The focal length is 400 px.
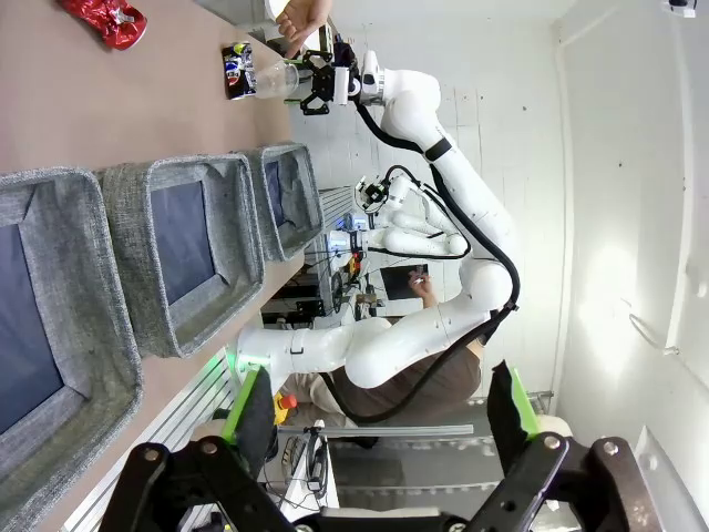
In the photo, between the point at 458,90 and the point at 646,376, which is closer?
the point at 646,376

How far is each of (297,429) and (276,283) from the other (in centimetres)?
59.1

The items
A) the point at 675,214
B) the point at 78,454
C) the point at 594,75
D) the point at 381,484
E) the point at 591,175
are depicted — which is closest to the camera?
the point at 78,454

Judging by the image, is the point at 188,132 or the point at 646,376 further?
the point at 646,376

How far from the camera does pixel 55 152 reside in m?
0.308

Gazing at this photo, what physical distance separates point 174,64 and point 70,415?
49.6cm

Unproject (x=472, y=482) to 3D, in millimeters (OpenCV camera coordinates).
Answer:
(960, 1765, 2974)

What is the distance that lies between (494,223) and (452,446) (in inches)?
127.59

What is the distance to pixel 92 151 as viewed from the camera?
0.362 m

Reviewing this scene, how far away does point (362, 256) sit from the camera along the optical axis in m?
2.527

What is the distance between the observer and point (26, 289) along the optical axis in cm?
27.0

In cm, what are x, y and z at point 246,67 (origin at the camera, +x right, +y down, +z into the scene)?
(-21.3, -39.2, 67.8)

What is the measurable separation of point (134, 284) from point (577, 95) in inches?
141.52

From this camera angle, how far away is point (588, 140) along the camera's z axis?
9.217ft

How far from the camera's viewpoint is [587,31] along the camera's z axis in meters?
2.395

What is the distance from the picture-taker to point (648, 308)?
6.846 ft

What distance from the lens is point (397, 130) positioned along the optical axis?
2.653 ft

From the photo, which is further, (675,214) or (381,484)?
(381,484)

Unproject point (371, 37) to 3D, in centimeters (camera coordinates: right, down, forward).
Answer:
(12.3, -214.6, 323.7)

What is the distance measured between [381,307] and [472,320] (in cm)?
213.5

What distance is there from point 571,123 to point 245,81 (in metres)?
3.355

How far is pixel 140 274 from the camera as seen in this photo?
37.4 centimetres

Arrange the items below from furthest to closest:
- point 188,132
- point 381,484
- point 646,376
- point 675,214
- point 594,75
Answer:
point 381,484 > point 594,75 > point 646,376 > point 675,214 > point 188,132
